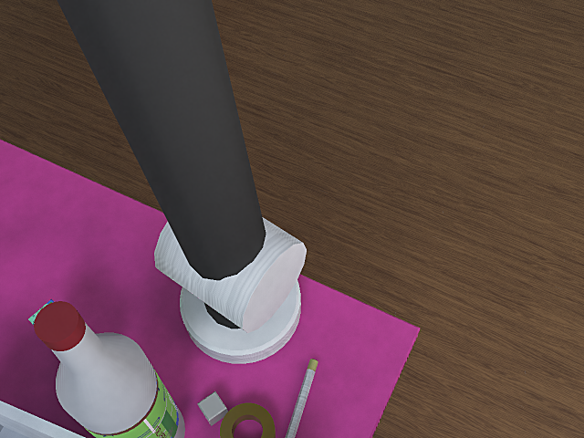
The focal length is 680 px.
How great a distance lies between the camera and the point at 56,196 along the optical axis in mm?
875

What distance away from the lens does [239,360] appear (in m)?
0.739

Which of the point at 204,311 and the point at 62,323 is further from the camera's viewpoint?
the point at 204,311

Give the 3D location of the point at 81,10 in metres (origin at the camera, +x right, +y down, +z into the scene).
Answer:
(-0.104, -0.103, 0.335)

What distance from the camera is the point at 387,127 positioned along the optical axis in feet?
6.614

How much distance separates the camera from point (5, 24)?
2.295 metres

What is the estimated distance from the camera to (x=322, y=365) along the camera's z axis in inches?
29.42

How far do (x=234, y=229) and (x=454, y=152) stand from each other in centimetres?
151.2

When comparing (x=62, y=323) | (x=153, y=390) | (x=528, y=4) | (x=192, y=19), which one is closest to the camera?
(x=192, y=19)

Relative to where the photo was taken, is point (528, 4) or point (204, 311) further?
point (528, 4)

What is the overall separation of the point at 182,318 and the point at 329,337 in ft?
0.544

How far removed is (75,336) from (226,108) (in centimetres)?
18.5

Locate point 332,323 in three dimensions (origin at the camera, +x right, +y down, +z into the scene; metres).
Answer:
(0.046, 0.119, 0.773)

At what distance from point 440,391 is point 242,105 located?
102.8cm

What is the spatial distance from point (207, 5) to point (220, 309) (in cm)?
34.1

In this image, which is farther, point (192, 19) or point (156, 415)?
point (156, 415)

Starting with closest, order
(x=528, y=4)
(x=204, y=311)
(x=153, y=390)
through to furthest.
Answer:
1. (x=153, y=390)
2. (x=204, y=311)
3. (x=528, y=4)

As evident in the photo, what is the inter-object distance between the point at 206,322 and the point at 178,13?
0.452 metres

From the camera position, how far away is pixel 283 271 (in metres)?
0.654

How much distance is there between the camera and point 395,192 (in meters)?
1.895

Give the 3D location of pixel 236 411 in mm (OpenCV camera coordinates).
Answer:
(-58, 200, 705)

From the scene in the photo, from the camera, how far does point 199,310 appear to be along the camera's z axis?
0.748m

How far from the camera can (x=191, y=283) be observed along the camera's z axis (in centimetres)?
65.0
